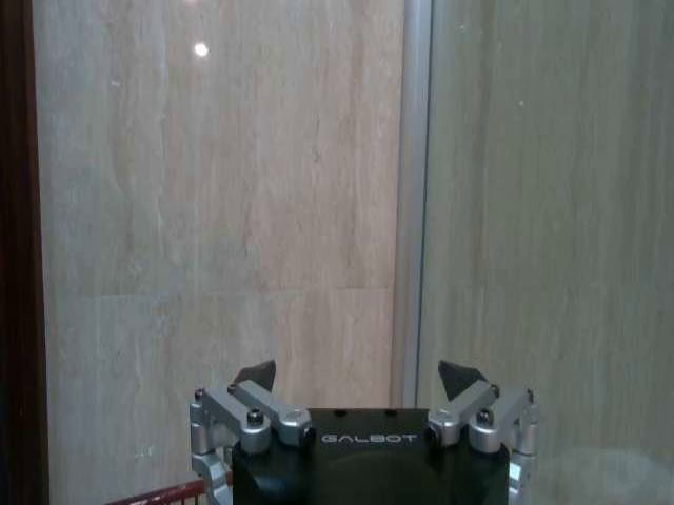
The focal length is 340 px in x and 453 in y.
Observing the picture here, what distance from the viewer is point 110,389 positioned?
1.519 feet

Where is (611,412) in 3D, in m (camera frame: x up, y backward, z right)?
(-0.275, -0.811, 0.641)

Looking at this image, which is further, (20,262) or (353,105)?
(353,105)

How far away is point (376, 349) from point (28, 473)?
19.13 inches

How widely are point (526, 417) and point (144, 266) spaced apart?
0.47 meters

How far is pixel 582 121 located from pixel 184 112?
0.76 meters

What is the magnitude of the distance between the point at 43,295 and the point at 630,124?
43.19 inches

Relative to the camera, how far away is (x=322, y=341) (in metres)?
0.56

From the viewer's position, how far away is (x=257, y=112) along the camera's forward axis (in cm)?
49.6

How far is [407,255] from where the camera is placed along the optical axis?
557 millimetres

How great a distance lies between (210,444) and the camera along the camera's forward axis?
0.15 m

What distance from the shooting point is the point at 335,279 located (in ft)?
1.82

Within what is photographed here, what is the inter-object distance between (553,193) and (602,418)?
1.429 ft

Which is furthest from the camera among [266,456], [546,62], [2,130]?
[546,62]

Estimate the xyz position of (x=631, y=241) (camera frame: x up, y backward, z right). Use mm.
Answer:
(30, -787, 669)

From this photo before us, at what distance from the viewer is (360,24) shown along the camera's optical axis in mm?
534

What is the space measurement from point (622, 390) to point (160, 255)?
1.01 metres

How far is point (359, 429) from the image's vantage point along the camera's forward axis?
0.14 metres

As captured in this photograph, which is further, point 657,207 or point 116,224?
point 657,207

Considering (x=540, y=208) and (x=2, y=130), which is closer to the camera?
(x=2, y=130)

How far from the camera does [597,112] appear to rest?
72.3cm

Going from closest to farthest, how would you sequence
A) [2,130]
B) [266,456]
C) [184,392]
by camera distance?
[266,456], [2,130], [184,392]

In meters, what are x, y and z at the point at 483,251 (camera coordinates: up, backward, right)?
(0.010, -0.648, 0.269)
